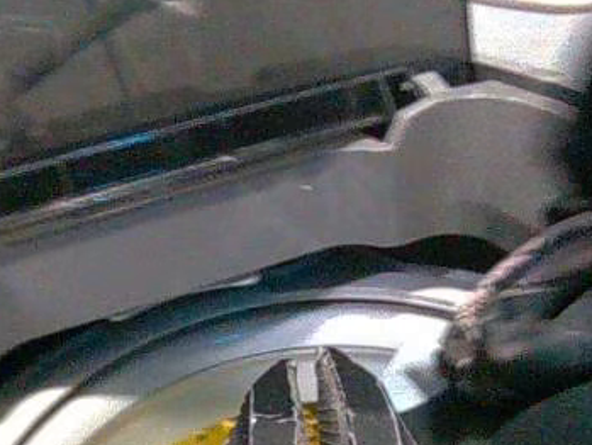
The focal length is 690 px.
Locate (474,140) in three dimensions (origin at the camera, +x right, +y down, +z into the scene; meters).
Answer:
(0.101, -0.046, 0.416)

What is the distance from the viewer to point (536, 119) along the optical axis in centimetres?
39.1

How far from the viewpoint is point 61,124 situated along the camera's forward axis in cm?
39.7

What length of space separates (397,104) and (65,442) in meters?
0.299

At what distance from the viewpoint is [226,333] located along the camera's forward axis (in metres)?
0.484

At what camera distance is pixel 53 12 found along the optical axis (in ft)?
1.226

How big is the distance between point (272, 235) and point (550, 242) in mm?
203

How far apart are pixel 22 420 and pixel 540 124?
0.348 meters

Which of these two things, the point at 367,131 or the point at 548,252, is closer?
the point at 548,252

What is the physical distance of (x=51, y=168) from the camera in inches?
14.89

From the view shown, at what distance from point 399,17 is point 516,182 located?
124mm

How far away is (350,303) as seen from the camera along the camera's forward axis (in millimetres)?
480

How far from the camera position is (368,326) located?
1.558ft

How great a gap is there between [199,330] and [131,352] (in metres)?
0.050

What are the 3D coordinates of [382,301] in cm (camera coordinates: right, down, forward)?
(5.7, 5.3, 47.0)

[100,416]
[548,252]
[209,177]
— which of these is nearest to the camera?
[548,252]

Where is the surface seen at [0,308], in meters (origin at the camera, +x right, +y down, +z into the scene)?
(-0.169, 0.048, 0.379)

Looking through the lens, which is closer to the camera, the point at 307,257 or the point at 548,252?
the point at 548,252

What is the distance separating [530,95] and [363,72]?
0.098 m

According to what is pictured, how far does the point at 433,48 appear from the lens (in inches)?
17.75

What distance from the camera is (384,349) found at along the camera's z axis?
47.3 cm

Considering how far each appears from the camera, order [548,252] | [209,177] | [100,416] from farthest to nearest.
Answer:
[100,416] → [209,177] → [548,252]

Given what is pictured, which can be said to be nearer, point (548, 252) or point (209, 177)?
point (548, 252)
